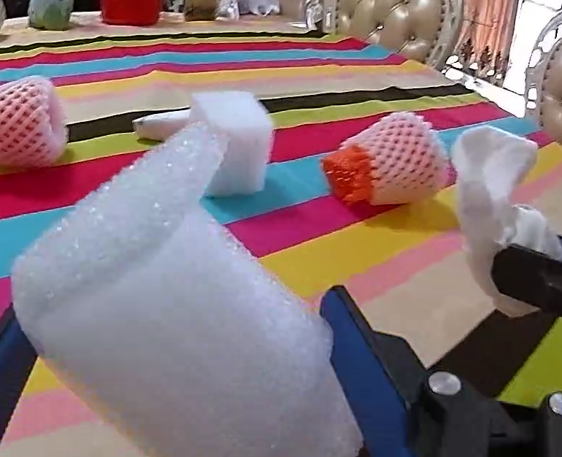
**Question:** Give the depth of the spot at (234,101) relative to the camera.
**Answer:** 35.0 cm.

**Question:** Is the spot at (521,398) at a shallower depth than the spot at (285,121)? Return a boolean.
**Answer:** True

**Question:** Distance from the spot at (193,293) to the spot at (234,101)?
**Answer:** About 28.6 cm.

**Question:** Which one is more in the foreground, the spot at (477,275) or the spot at (193,293)?
**Answer:** That would be the spot at (193,293).

**Question:** Of the spot at (122,97) and the spot at (279,328), is the latter farther from the camera? Return a boolean.
**Answer:** False

**Question:** How far apart, point to point, are the spot at (521,398) and the spot at (279,328)?
**Answer:** It's about 20.7 cm.

